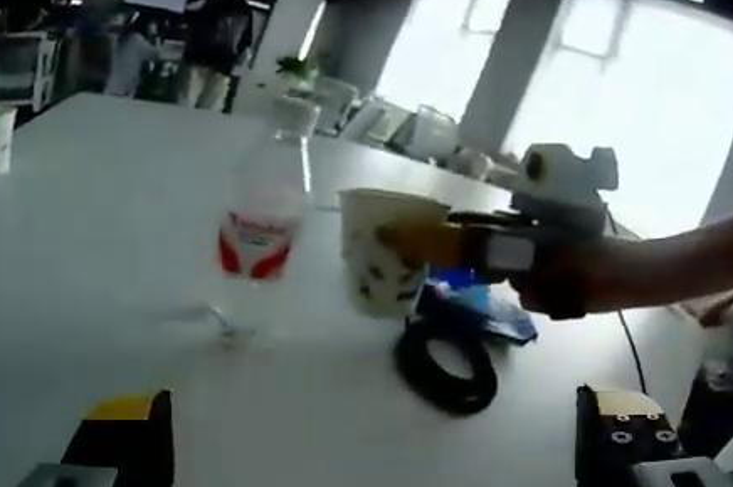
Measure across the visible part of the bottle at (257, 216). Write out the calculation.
Physical size ≈ 4.7 cm
Opposite edges: (226, 208), (299, 228)
Size in pixels = √((299 - 226)² + (228 - 208)²) = 76 px
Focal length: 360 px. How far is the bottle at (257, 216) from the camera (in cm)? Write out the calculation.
Depth = focal length · physical size / size in pixels = 360 · 4.7 / 76 = 22.3 cm
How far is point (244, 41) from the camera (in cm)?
223.2
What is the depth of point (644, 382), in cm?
41.1
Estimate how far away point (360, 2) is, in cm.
475.8
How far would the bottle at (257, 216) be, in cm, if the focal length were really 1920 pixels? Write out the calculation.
Depth = focal length · physical size / size in pixels = 1920 · 4.7 / 76 = 118.7 cm
